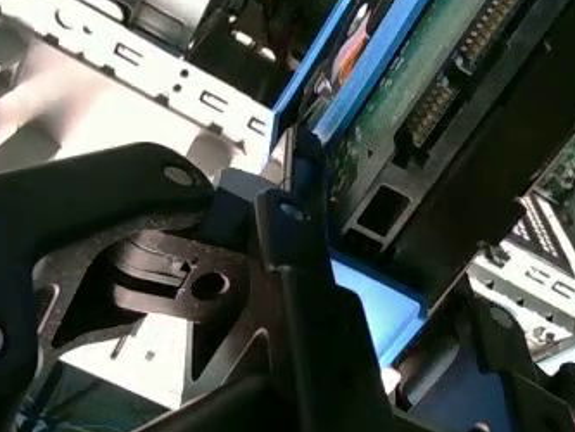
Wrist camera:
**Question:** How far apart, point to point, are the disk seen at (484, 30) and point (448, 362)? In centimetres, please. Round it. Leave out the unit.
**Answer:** 6

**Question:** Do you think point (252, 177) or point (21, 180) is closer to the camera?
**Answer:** point (21, 180)

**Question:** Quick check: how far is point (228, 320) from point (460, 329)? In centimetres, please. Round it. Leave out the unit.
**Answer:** 4

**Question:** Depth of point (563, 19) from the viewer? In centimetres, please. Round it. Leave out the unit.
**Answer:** 11

